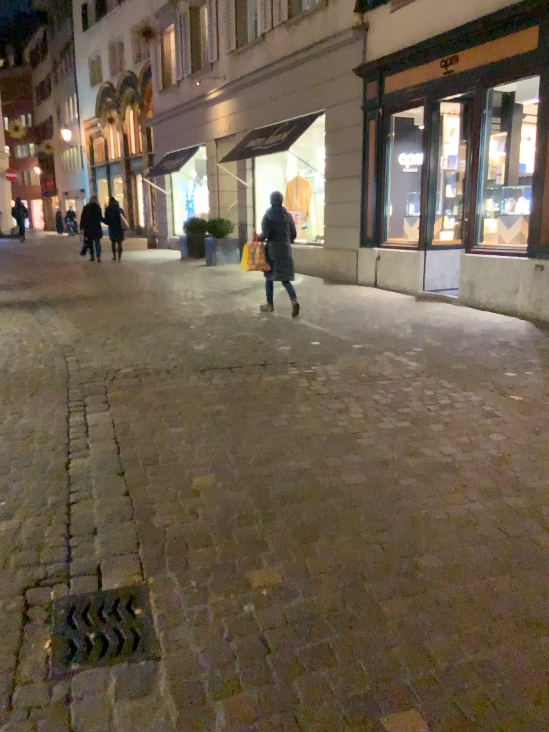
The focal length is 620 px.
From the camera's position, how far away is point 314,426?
12.2ft

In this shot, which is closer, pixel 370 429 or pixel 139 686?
pixel 139 686

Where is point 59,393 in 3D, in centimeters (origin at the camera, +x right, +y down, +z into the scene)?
(-151, 20, 439)

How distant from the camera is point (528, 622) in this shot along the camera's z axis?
6.60 ft

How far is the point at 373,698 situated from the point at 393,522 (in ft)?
3.24

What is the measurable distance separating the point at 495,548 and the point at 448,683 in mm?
803

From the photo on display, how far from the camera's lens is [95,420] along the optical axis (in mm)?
3859

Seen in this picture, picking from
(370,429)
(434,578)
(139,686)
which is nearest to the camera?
(139,686)

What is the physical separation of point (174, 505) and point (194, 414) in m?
1.17

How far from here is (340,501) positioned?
2804 millimetres

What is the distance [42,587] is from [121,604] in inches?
12.0

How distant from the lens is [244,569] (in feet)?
7.59

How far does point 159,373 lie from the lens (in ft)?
15.8

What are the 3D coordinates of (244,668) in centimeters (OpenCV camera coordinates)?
(-9, 88, 182)

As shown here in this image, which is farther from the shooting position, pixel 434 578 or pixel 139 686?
pixel 434 578

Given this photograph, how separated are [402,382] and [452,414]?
68 centimetres

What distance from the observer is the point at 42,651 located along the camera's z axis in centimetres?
192

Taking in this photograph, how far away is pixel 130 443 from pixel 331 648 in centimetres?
192

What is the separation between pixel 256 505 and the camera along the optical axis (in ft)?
9.14

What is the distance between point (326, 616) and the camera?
204cm

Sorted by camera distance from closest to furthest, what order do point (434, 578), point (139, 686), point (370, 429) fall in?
point (139, 686)
point (434, 578)
point (370, 429)

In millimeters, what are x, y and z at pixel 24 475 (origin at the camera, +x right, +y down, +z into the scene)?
(-1238, 545, 3108)
